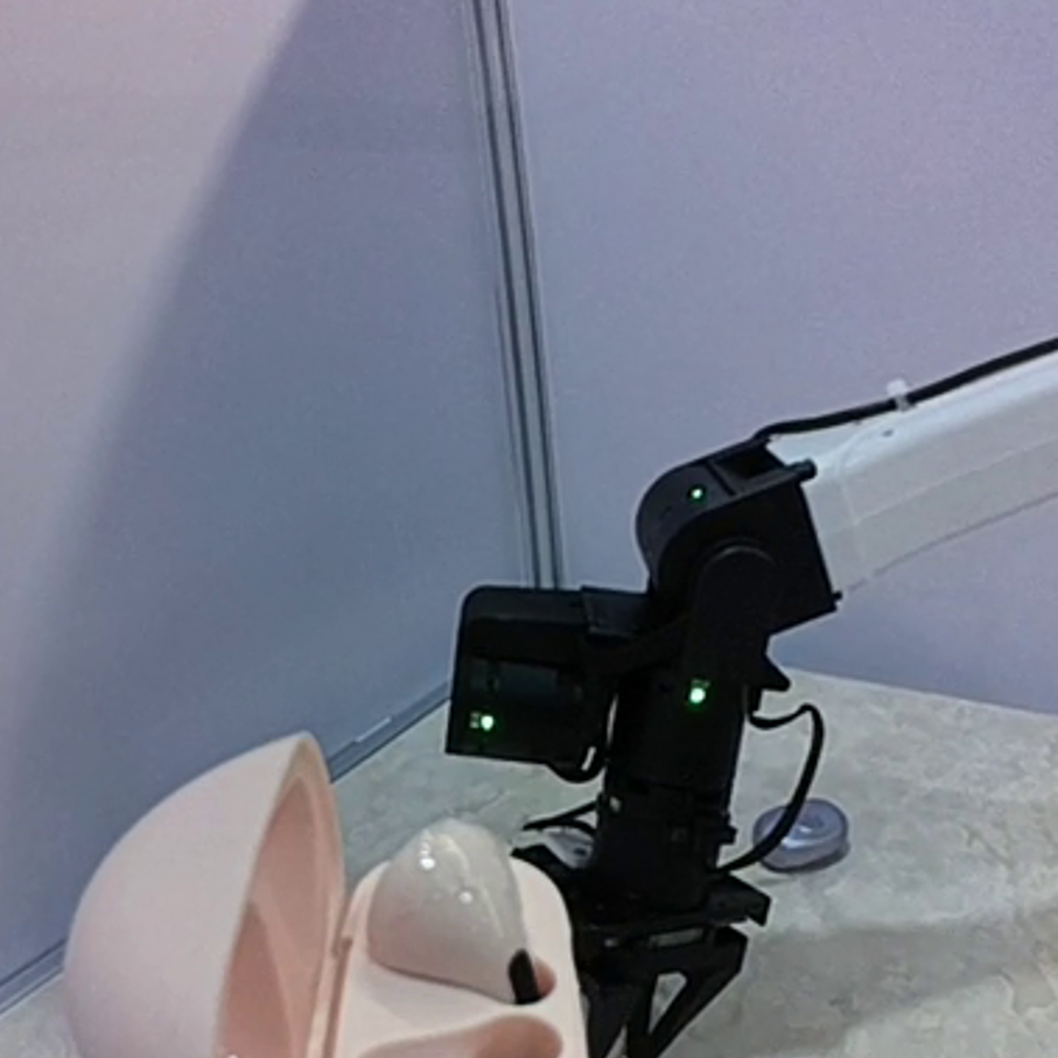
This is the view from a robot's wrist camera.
- Which direction should a lid resting on the earbud at x=443, y=922 be shifted in the image to cover the case lid instead, left or right?
- Left.
- If the camera had to face the case lid squarely, which way would it rotate, right or left?
- Left.
